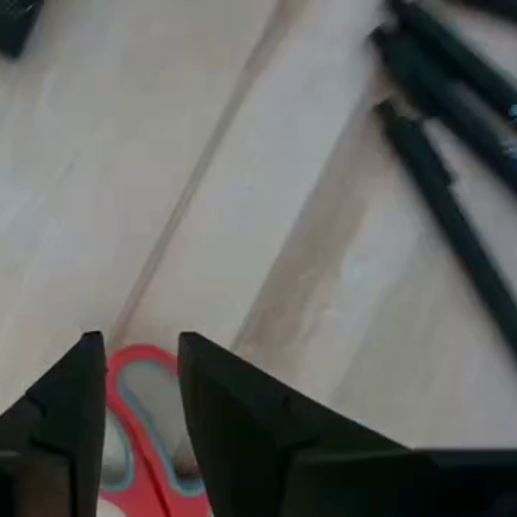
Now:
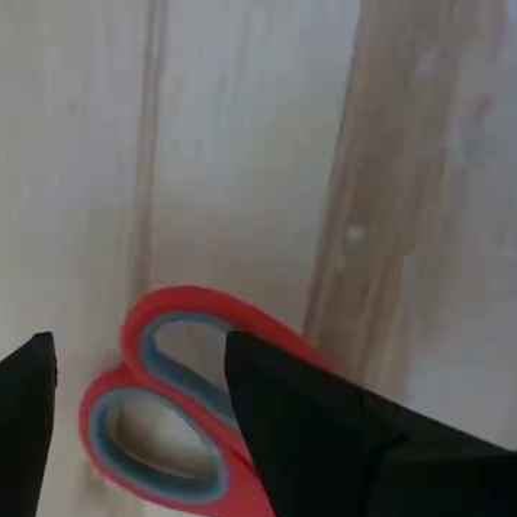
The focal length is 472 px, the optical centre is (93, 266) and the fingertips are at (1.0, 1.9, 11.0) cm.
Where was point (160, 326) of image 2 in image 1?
[130, 368]
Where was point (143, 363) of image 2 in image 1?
[117, 392]
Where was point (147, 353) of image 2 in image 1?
[120, 386]
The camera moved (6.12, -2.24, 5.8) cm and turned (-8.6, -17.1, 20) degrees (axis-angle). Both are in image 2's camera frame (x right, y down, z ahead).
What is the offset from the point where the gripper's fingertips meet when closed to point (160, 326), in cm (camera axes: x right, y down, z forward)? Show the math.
In image 1: (130, 368)
Lens distortion: small
With the camera's turn undone = (130, 368) rotated by (8.6, 17.1, -20) degrees = (298, 256)
Parallax in x = 298 − 160 = 138 px
Pixels from centre = 298 − 93 = 205 px
Depth = (focal length × move right − pixels from centre × move ahead) ÷ parallax = (472 × 6.12 − 205 × 5.8) ÷ 138 = (2888.64 − 1189) ÷ 138 = 1699.64 ÷ 138 = 12.3 cm
Right of the camera = (x − centre x) × depth ÷ focal length = (160 − 93) × 12.3 ÷ 472 = 1.7 cm
Down from the camera = (y − centre y) × depth ÷ focal length = (326 − 266) × 12.3 ÷ 472 = 1.6 cm
Offset = (right, down, depth) − fingertips = (1.7, 1.6, 12.3) − (1.0, 1.9, 11.0) = (0.7, -0.3, 1.3) cm
Would closing now pinch that exact spot? maybe
